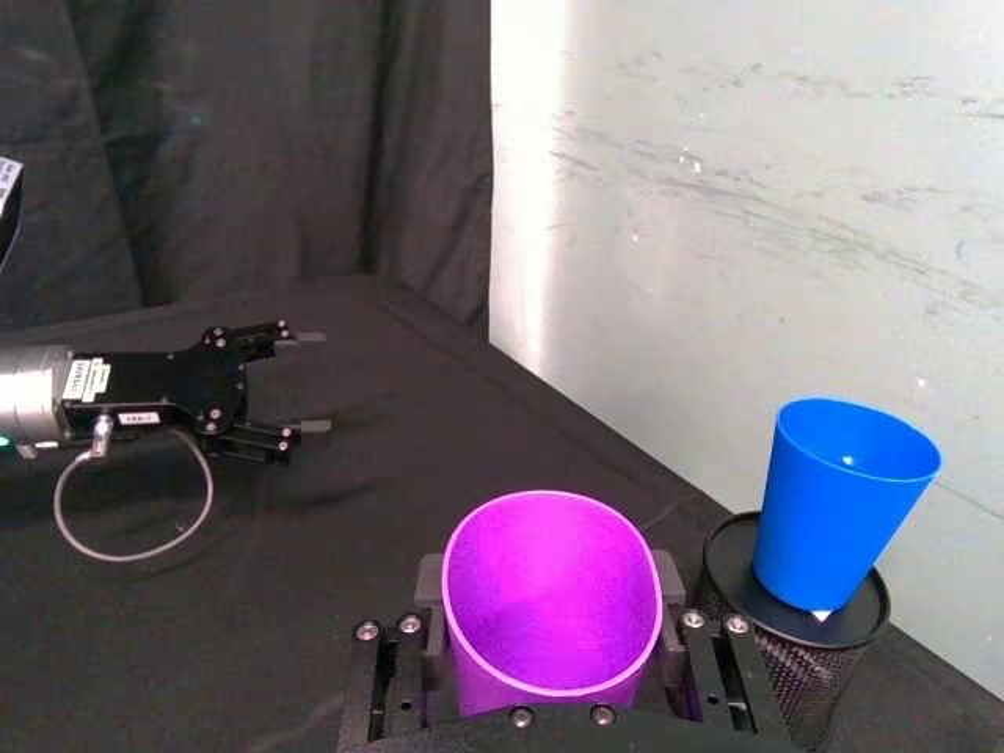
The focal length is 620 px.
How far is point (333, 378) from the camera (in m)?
0.629
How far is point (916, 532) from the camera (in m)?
0.632
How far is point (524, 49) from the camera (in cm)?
97.3
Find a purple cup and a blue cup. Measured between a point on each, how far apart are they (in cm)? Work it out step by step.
Purple cup: at (552, 596), depth ≈ 17.1 cm
Blue cup: at (832, 518), depth ≈ 24.6 cm
Gap across the image ≈ 11.9 cm
Depth gap = 24.6 - 17.1 = 7.5 cm
Straight-line distance = √(gap across the image² + depth gap²) = √(11.9² + 7.5²) = 14.1 cm
